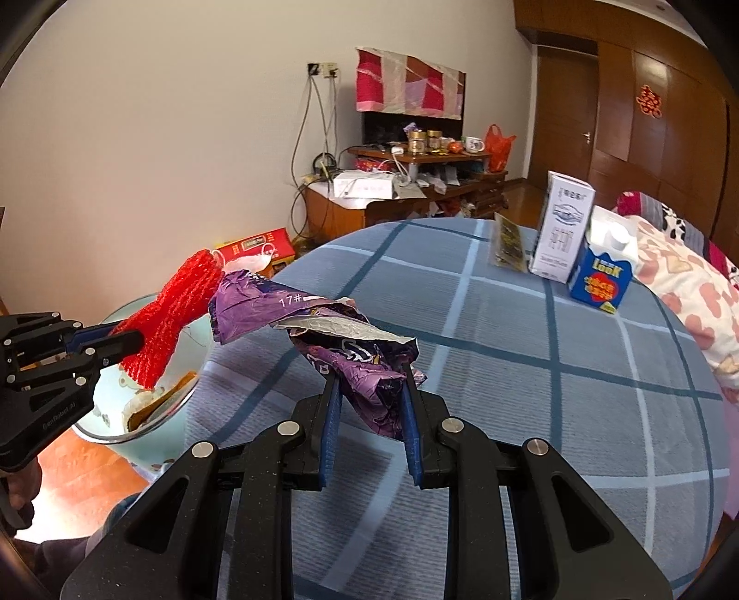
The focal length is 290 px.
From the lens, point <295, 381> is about 19.7 cm away.
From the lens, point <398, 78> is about 116.5 cm away.
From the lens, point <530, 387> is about 19.1 cm away.
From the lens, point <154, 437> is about 16.7 cm away.
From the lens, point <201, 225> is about 114.0 cm away.
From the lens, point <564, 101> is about 221.2 cm away.
